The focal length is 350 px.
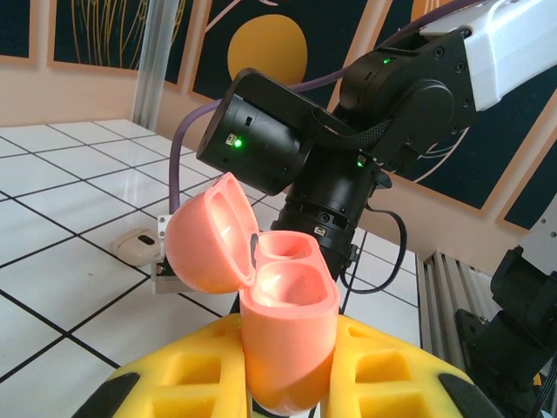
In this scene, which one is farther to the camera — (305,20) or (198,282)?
(305,20)

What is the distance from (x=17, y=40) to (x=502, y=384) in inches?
31.47

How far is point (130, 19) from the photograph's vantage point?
693 mm

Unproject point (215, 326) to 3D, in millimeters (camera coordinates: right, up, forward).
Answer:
(-14, -27, 81)

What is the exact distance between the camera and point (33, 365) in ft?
0.794

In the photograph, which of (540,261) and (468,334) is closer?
(540,261)

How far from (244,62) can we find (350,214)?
0.602m

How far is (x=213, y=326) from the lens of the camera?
0.081 m

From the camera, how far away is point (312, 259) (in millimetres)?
83

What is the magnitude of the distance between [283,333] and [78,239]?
38.0 cm

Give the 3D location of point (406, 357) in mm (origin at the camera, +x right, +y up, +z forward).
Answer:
(26, -29, 68)

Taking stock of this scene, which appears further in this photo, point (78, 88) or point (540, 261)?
point (78, 88)

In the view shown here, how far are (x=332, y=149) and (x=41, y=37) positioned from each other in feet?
1.887

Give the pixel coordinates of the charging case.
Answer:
[287,335]

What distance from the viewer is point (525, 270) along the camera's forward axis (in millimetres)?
352

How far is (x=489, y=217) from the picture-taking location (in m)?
0.653

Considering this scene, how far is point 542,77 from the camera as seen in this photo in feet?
1.861

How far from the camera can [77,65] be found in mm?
630
